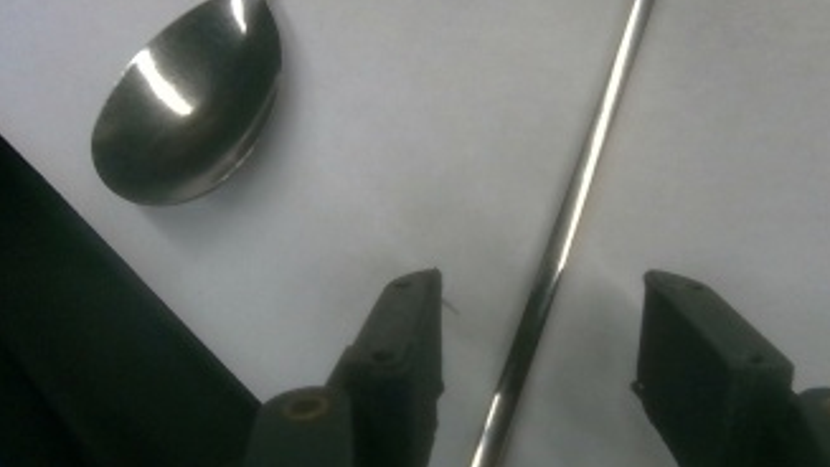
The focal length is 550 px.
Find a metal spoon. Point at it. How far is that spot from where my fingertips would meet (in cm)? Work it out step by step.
Where the fingertips would meet: pixel (534, 316), depth ≈ 11.2 cm
Metal spoon: pixel (184, 115), depth ≈ 11.1 cm
Ahead = object depth − fingertip depth = 11.1 − 11.2 = -0.1 cm
Right of the fingertips ≈ -7.1 cm
Down from the fingertips ≈ -4.1 cm
Distance = √(ahead² + right² + down²) = √((-0.1)² + (-7.1)² + (-4.1)²) = 8.2 cm
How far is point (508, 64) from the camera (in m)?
0.120
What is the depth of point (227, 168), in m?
0.111
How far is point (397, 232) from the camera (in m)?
0.123
